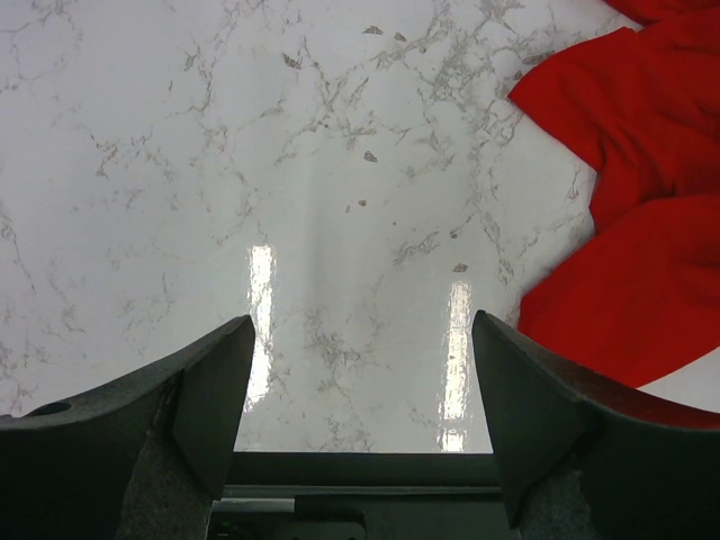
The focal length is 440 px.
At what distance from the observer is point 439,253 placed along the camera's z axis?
0.324 meters

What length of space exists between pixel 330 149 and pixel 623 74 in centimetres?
22.1

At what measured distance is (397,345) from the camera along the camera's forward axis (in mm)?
324

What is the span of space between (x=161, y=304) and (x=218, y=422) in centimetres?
22.5

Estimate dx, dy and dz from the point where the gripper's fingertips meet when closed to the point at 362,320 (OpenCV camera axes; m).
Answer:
(-0.001, 0.017, 0.172)

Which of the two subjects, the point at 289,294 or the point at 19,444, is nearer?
the point at 19,444

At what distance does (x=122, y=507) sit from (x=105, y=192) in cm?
29.0

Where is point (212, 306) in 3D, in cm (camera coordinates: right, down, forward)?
(-11.0, 2.5, 31.3)

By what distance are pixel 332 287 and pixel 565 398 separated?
0.246m

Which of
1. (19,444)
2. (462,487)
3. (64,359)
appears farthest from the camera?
(462,487)

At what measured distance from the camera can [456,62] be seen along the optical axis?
0.322 metres

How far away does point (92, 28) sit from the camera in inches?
11.87

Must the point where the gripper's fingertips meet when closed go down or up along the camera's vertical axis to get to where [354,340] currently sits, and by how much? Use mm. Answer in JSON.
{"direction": "down", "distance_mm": 31}

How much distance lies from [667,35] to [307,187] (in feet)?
0.953

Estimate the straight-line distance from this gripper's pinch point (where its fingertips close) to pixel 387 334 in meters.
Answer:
0.177

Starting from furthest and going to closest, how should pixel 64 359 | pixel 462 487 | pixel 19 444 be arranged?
pixel 462 487, pixel 64 359, pixel 19 444

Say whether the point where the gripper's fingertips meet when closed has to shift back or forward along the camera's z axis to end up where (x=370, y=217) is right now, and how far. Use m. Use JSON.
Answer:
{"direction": "forward", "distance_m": 0.171}

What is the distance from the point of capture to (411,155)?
0.321m

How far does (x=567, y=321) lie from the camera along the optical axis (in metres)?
0.310

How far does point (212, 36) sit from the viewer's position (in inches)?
12.12

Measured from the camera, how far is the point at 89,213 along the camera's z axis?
30.4cm

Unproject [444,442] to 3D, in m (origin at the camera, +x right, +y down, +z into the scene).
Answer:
(0.059, 0.128, 0.329)

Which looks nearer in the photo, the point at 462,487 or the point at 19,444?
the point at 19,444

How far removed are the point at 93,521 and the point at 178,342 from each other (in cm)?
26.3

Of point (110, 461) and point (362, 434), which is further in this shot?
point (362, 434)

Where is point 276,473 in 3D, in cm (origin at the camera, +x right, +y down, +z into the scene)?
(-6.6, 14.9, 32.3)

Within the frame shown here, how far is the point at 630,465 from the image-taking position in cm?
6.1
